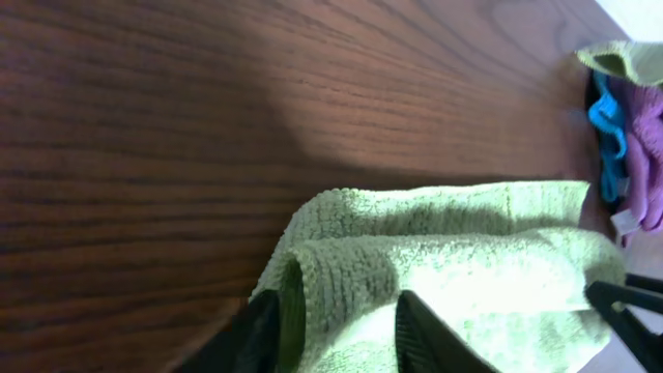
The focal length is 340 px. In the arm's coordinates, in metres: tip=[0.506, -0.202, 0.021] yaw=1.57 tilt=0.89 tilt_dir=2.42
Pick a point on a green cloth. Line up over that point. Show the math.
Green cloth: at (629, 60)
Going straight down, the gripper lands at: (330, 306)
Gap right in the image ≈ 0.355 m
Gap up in the image ≈ 0.197 m
Image right, in the arm's axes = (cos(yaw), sin(yaw)) = (cos(1.57), sin(1.57)) = (0.001, 1.000)
Image up, in the arm's axes = (-sin(yaw), cos(yaw)) = (-1.000, 0.001)
Move = gap right * image right + gap up * image up = 0.355 * (0.001, 1.000) + 0.197 * (-1.000, 0.001) = (-0.197, 0.355) m
Goal = tip + move = (0.506, -0.202) + (-0.197, 0.355) = (0.309, 0.153) m
Length of the move = sqrt((-0.197)^2 + 0.355^2) = 0.406 m
Already lined up (within 0.02 m)? 0.406 >= 0.02, so no
